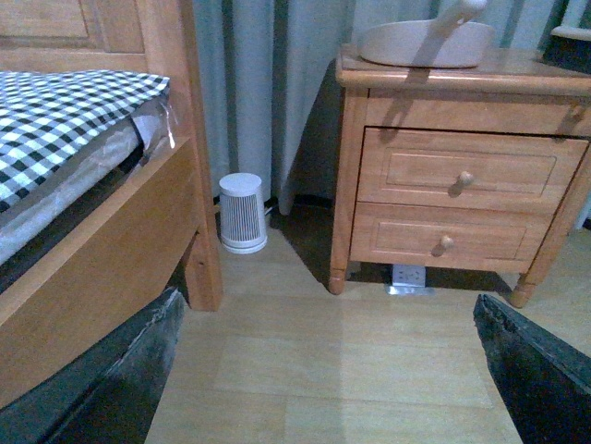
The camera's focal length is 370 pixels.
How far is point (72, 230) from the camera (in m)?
0.322
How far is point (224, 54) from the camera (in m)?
0.868
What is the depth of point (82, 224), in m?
0.334
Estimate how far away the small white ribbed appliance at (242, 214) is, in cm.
96.7
